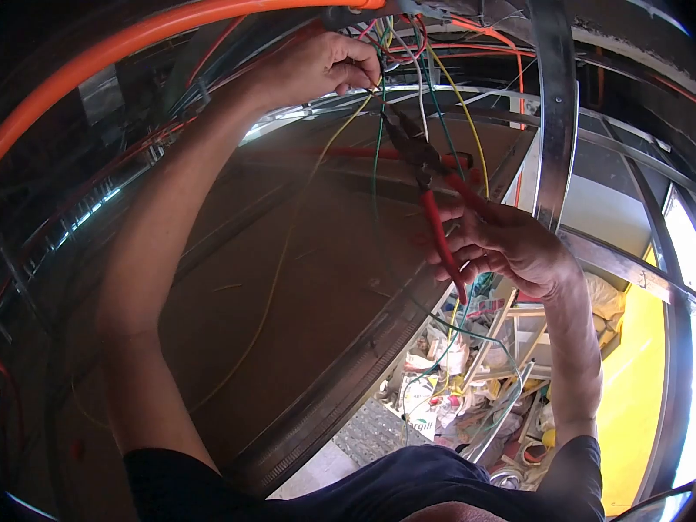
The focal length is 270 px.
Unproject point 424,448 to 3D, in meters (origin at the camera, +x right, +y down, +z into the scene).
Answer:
(0.156, 0.383, 0.431)

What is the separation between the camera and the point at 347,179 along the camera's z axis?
479 mm

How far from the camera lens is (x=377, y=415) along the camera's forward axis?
147.9 centimetres

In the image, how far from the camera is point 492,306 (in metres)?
2.723

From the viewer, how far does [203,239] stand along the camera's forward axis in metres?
0.514

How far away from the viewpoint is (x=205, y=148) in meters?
0.176

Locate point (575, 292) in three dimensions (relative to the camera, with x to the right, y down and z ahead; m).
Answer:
(0.226, 0.030, 0.192)

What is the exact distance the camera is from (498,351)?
236.0 centimetres

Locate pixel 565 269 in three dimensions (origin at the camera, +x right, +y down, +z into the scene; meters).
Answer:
(0.198, 0.007, 0.184)

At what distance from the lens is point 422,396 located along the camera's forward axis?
2572mm

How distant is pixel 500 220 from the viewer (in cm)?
21.8

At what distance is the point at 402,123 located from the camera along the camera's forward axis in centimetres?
23.4
